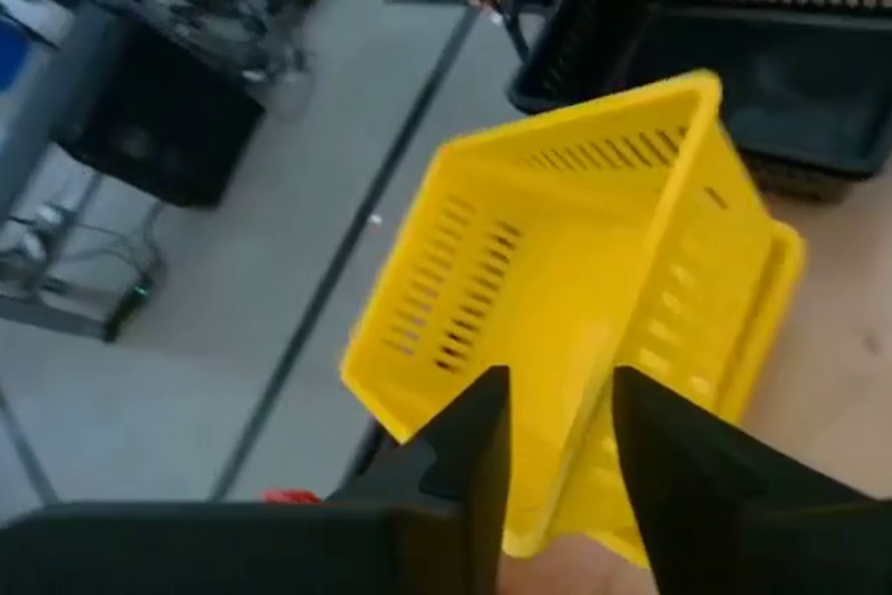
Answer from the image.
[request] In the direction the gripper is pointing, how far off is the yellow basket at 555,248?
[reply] 5.5 inches
